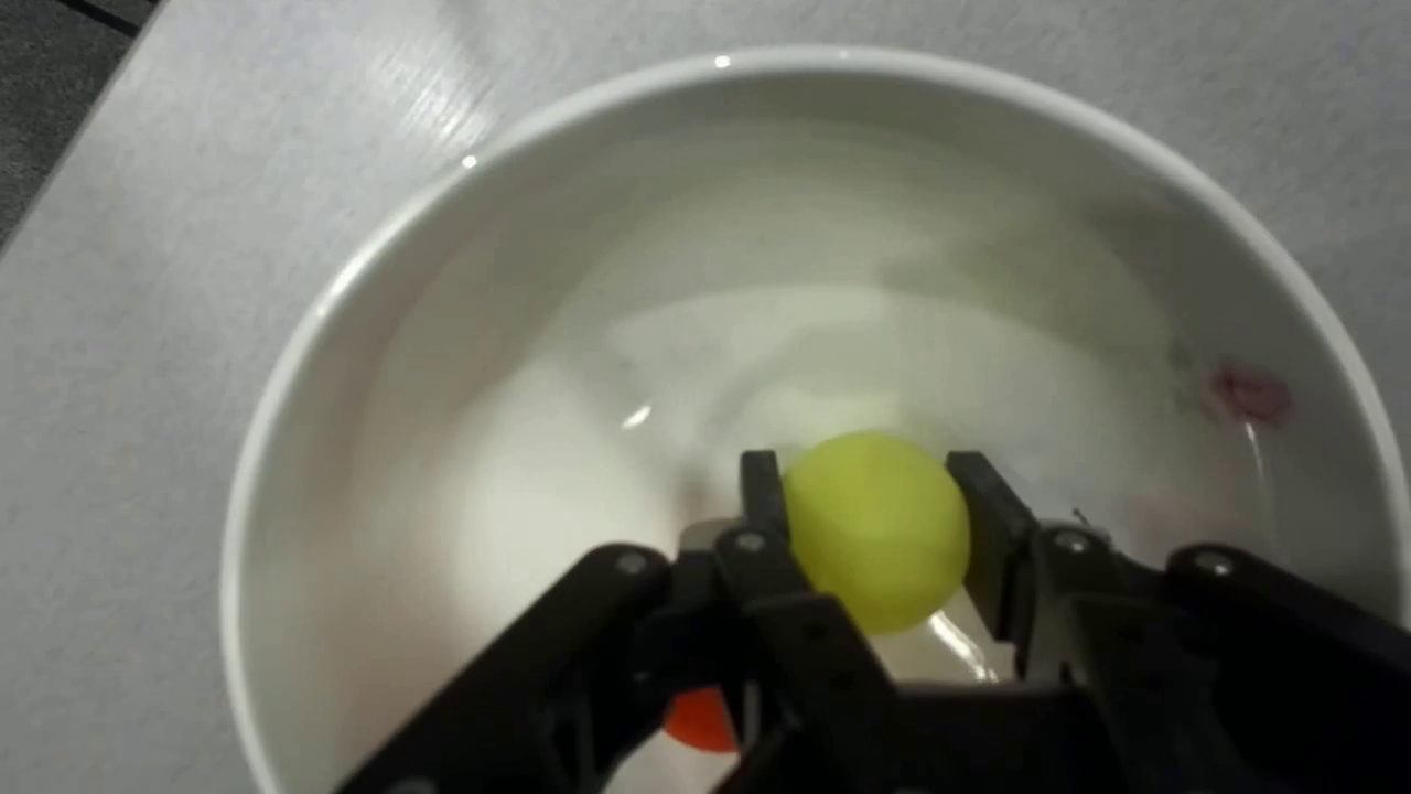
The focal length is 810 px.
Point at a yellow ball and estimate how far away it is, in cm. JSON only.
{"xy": [876, 540], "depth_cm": 14.5}
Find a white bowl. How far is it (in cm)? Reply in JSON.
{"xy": [817, 64], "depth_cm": 10.1}
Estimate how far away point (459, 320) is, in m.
0.14
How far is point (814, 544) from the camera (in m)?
0.15
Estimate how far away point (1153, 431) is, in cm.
14.7
